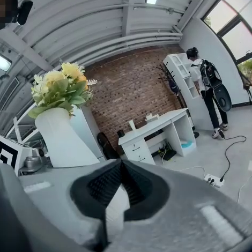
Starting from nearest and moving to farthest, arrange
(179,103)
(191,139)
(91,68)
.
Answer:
(191,139) < (91,68) < (179,103)

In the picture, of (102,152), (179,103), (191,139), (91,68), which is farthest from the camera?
(179,103)

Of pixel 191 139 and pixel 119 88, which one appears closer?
pixel 191 139

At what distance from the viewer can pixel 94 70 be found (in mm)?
1552

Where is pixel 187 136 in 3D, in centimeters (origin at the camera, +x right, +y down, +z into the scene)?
(117.3, 21.2, 136.5)

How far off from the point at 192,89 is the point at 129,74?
154.6 centimetres

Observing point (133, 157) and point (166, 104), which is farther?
point (166, 104)

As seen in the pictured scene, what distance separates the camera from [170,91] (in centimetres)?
174.3

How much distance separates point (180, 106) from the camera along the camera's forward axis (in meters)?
1.778

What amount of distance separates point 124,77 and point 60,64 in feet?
4.614

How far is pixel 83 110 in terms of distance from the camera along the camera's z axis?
1091 millimetres

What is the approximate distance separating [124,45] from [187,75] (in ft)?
5.294

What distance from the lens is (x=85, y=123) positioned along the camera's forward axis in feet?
3.254

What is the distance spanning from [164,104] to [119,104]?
1.022 metres

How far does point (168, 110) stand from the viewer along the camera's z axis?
174.7 centimetres

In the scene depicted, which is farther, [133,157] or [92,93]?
[92,93]

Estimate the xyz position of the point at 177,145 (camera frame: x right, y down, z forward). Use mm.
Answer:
(904, 349, 1292)

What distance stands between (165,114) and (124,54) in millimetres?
1752

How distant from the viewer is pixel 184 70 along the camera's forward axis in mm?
1446

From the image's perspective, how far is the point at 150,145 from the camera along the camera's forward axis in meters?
1.579

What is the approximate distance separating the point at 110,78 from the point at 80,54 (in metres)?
0.834

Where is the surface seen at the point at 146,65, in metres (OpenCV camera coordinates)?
(0.514, -1.459, 1.664)

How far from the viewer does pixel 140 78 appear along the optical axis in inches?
65.44
